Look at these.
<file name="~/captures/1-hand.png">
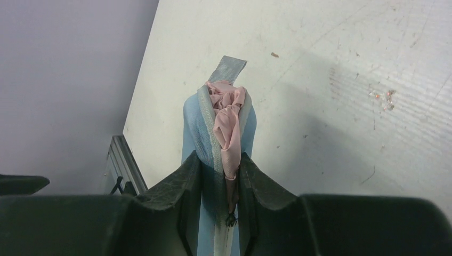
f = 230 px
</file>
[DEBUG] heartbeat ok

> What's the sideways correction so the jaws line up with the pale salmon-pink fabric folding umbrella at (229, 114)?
6 mm right
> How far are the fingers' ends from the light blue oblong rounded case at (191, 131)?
25 mm
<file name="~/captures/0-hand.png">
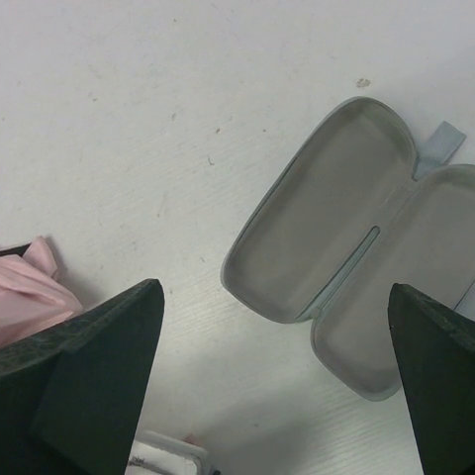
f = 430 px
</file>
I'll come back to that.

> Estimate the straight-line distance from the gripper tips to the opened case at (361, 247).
199 mm
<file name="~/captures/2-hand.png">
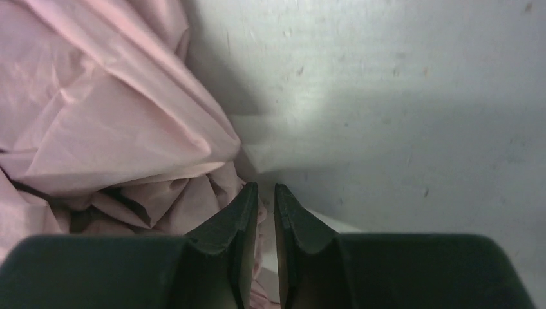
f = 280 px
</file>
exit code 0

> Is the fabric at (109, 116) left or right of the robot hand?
left
